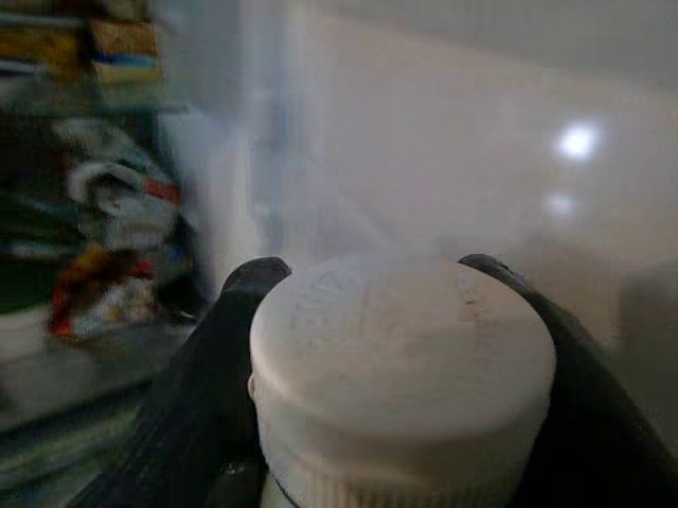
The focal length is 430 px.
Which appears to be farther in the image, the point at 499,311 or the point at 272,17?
the point at 272,17

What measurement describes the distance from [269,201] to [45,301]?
0.318m

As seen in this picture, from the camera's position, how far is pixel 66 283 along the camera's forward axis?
1.557 ft

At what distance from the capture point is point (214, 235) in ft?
1.667

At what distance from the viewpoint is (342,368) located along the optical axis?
0.174 feet

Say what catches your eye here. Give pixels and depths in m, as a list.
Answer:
- jar (403, 361): 0.054 m

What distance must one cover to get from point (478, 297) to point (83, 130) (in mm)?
556

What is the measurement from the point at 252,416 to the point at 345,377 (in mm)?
15

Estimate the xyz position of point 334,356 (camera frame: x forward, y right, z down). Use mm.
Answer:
(54, 0, 14)

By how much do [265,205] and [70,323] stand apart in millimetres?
283

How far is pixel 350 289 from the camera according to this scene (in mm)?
63

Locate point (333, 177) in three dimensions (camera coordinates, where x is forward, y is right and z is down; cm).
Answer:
(22.9, -0.2, -3.8)

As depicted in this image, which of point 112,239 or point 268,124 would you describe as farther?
point 112,239

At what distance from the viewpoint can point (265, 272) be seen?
0.079 meters

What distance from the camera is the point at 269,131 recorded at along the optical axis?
0.311 m

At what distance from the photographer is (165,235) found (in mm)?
504

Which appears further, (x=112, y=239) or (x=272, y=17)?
(x=112, y=239)

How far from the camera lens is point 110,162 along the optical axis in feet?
1.526
